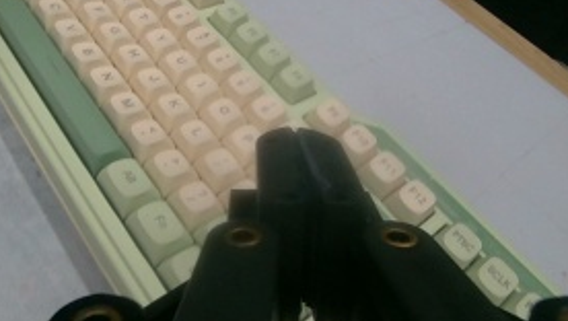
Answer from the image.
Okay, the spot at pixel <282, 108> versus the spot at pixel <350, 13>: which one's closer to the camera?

spot at pixel <282, 108>

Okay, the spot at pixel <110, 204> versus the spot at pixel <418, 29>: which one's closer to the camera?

spot at pixel <110, 204>

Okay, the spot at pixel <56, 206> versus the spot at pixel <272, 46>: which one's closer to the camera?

spot at pixel <56, 206>

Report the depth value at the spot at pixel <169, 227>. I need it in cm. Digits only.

16.7

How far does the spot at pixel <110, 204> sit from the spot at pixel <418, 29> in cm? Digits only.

30.9

